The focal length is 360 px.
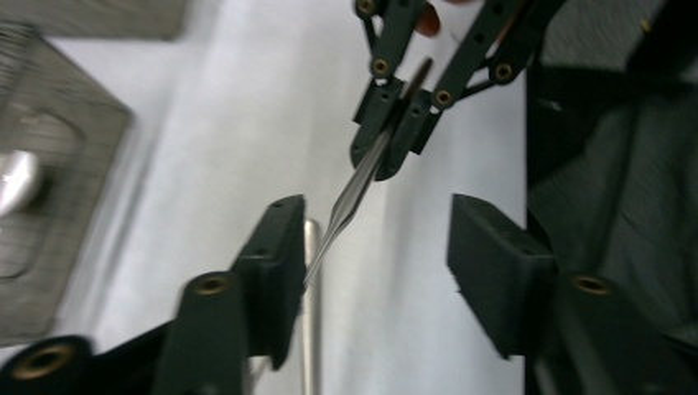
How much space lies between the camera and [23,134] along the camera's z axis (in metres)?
0.167

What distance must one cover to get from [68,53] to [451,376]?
0.333 metres

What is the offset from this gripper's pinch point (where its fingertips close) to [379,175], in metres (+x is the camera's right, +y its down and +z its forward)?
(0.004, -0.018, 0.051)

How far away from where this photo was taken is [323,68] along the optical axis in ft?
0.790

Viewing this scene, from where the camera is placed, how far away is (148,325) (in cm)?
19.8

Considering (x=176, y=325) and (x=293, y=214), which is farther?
(x=293, y=214)

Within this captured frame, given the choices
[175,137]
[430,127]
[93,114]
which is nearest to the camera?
[430,127]

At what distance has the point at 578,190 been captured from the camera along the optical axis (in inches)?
10.41

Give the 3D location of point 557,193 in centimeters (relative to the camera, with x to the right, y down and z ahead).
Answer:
(15.5, -0.3, 26.4)

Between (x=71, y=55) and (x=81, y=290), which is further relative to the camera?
(x=71, y=55)

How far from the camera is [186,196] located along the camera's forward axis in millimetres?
219

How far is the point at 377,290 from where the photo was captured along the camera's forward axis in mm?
196

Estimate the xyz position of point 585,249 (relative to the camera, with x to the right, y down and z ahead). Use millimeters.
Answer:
(167, 36, 250)

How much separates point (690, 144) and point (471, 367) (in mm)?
232

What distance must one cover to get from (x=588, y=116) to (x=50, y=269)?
1.237ft

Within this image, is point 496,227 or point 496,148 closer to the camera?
point 496,227

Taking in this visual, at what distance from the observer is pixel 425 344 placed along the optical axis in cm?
18.6

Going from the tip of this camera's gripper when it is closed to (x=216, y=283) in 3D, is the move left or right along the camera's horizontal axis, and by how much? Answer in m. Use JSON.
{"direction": "left", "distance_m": 0.035}

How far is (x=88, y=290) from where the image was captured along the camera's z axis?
8.11 inches

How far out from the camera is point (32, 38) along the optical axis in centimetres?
16.5

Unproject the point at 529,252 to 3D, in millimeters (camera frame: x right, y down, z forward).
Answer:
(37, 11, 72)

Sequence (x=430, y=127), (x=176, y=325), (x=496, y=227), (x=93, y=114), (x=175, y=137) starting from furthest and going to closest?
(x=175, y=137), (x=93, y=114), (x=430, y=127), (x=496, y=227), (x=176, y=325)

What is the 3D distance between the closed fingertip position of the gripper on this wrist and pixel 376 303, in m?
0.094

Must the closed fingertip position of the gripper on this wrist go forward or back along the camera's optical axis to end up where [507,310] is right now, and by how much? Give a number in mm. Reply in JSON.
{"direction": "back", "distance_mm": 38}

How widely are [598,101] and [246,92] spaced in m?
0.272

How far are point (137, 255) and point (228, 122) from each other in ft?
0.322

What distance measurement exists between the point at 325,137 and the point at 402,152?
82 millimetres
